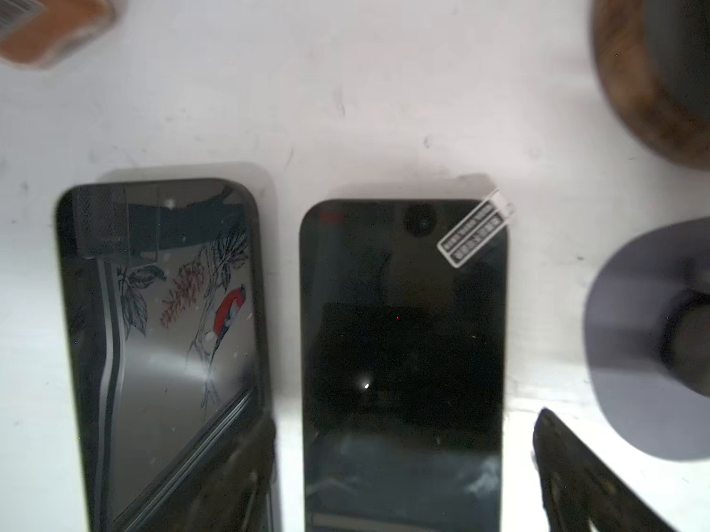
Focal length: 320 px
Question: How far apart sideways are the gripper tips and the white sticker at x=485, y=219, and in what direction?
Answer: right 3.0cm

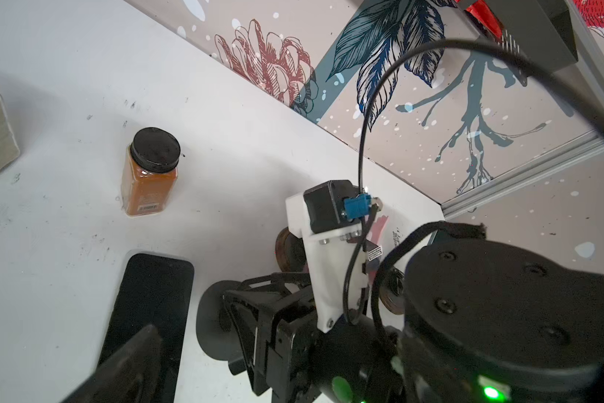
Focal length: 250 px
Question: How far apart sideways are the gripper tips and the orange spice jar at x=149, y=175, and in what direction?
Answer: left 11.9cm

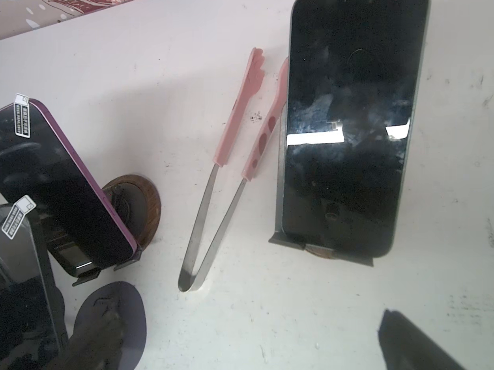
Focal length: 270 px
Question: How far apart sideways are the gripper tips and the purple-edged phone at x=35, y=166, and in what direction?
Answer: left 16.9cm

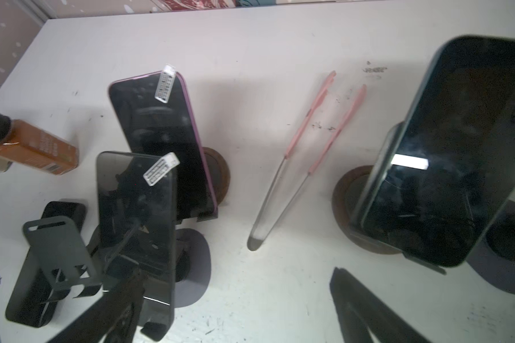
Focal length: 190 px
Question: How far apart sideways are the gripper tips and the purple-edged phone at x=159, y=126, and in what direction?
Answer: left 7.4cm

